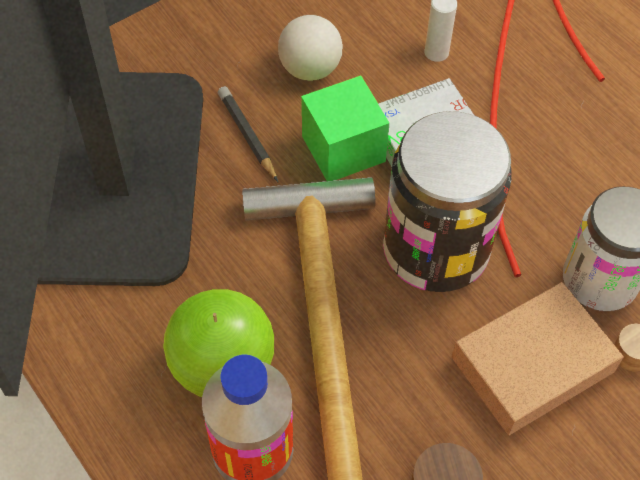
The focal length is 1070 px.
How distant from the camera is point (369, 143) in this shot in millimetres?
908

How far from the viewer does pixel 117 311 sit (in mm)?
864

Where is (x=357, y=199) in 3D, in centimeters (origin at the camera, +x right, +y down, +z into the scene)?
(3.1, -3.4, 89.7)

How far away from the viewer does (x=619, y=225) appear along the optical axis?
31.36 inches

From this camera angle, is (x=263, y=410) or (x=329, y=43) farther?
(x=329, y=43)

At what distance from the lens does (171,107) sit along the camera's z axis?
96.0 centimetres

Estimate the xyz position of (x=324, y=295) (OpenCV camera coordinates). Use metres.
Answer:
(0.004, 0.044, 0.845)

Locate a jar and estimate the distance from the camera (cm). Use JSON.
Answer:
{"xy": [446, 200], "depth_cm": 76.4}

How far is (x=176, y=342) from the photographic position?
778 mm

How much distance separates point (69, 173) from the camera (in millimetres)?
922

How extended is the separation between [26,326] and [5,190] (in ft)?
0.33

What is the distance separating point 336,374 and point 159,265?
177 millimetres

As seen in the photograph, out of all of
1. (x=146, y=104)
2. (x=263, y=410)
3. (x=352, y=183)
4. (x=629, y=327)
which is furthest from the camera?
(x=146, y=104)

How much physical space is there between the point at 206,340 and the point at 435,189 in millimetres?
196

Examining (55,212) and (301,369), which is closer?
(301,369)

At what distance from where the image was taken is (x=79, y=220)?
2.943ft

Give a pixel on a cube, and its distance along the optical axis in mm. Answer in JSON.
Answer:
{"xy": [344, 128], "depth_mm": 893}

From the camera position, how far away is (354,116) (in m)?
0.90

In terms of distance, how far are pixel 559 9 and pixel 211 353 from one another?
19.96 inches
